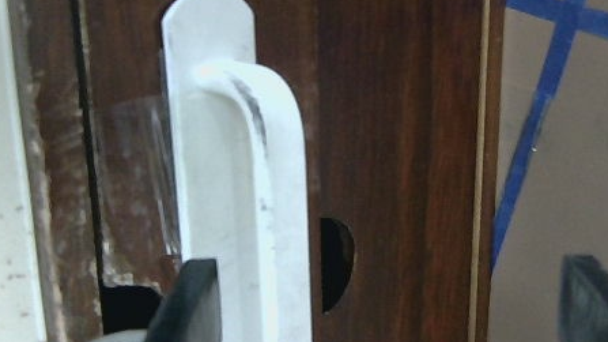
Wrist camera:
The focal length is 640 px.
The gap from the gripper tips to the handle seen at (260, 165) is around 0.042 m.
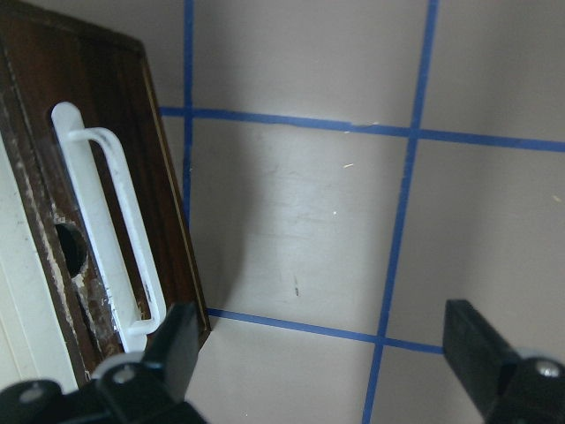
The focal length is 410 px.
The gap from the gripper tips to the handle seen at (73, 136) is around 0.228 m.
